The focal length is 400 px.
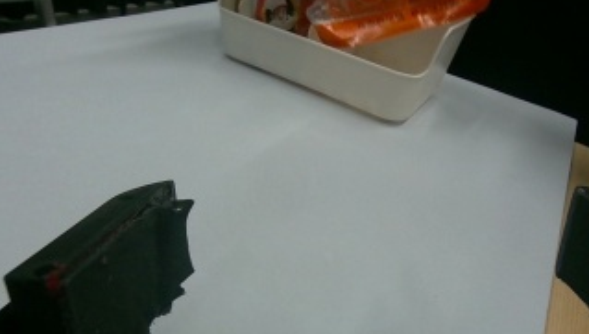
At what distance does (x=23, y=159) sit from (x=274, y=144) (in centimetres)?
15.9

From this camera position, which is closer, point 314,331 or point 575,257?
point 575,257

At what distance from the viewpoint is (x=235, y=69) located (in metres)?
0.418

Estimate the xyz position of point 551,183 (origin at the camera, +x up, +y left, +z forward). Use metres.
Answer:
(-0.014, -0.223, 0.327)

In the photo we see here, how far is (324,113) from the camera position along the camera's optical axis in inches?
14.51

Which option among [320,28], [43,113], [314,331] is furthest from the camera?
[320,28]

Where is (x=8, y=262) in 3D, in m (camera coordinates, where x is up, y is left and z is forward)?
(-0.045, 0.133, 0.198)

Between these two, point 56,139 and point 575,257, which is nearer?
point 575,257

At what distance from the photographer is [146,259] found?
74 mm

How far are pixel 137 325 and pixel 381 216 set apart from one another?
207 mm

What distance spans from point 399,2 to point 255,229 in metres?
0.241

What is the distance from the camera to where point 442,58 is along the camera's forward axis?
36.1 cm

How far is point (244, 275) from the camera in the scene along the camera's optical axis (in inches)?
8.17

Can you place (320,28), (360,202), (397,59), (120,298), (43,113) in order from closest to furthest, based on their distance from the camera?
(120,298)
(360,202)
(43,113)
(320,28)
(397,59)

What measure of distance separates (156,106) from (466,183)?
0.839 feet

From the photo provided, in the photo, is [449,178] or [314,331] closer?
[314,331]

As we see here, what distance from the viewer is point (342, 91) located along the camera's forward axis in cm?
37.4

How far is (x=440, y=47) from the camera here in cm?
33.1

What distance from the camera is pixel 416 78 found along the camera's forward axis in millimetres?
331

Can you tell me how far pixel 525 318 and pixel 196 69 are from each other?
0.348 m

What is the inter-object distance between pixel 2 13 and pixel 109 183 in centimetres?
203.3

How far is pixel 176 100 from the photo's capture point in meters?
0.348

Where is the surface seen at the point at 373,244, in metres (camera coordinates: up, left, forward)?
(-0.047, -0.049, 0.239)
